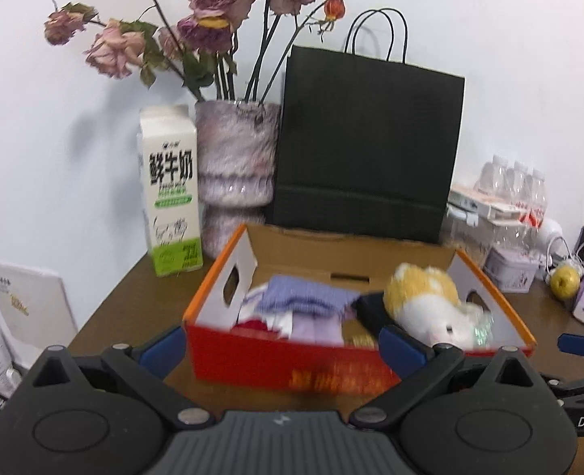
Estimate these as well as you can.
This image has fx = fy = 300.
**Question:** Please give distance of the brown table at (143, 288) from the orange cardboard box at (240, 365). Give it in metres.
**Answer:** 0.218

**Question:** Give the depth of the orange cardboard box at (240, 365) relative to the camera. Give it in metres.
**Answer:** 0.225

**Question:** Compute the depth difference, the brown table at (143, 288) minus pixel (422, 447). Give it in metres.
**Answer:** 0.325

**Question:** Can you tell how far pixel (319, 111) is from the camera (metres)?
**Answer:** 0.377

